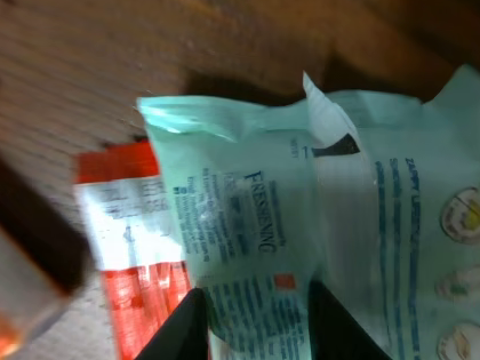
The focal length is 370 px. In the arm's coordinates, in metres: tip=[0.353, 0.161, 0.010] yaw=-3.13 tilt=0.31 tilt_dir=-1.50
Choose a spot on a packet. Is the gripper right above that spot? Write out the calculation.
Packet: pixel (326, 191)
Spot straight below the gripper: (247, 318)
Gap right in the picture ≈ 0.017 m
Gap up in the picture ≈ 0.034 m
Picture right, in the arm's axes = (cos(yaw), sin(yaw)) = (cos(-3.13), sin(-3.13)) = (-1.000, -0.012)
Picture up, in the arm's axes = (-sin(yaw), cos(yaw)) = (0.012, -1.000)
Move = gap right × picture right + gap up × picture up = 0.017 × (-1.000, -0.012) + 0.034 × (0.012, -1.000) = (-0.017, -0.034) m
Target = tip + move = (0.353, 0.161) + (-0.017, -0.034) = (0.336, 0.127) m
Distance to move = √((-0.017)² + (-0.034)²) = 0.038 m
Lined up (within 0.02 m)? 0.038 ≥ 0.02, so no
